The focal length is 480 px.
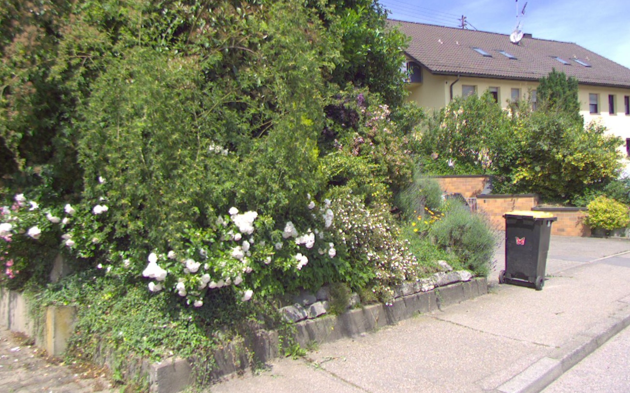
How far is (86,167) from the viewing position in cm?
355

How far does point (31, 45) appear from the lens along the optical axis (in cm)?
343

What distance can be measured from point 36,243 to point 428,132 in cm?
2024

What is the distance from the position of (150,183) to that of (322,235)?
204cm

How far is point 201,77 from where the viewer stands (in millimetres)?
4796

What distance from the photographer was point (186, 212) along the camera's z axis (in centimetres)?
368

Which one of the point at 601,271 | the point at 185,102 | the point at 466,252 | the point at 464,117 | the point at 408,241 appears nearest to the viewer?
the point at 185,102

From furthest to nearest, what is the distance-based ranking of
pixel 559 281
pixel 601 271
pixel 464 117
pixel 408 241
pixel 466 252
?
pixel 464 117, pixel 601 271, pixel 559 281, pixel 466 252, pixel 408 241

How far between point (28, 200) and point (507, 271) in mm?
6440

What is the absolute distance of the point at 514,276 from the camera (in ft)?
24.1

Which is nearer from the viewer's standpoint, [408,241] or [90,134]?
[90,134]

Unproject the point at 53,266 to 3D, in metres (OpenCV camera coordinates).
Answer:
(-2.53, 0.65, 4.43)

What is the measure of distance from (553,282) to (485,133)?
1382cm

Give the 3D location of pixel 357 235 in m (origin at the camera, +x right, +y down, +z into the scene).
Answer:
(0.42, 0.39, 4.99)

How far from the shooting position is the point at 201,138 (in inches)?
170

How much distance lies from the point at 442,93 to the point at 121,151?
2448 centimetres

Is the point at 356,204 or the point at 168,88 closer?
the point at 168,88

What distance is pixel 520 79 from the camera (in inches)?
1122

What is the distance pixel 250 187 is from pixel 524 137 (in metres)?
16.4

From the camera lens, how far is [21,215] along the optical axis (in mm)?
3958

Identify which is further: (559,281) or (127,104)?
(559,281)

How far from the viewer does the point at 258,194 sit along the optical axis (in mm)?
3848

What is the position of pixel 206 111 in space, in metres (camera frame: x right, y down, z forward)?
(-1.00, -0.74, 4.29)
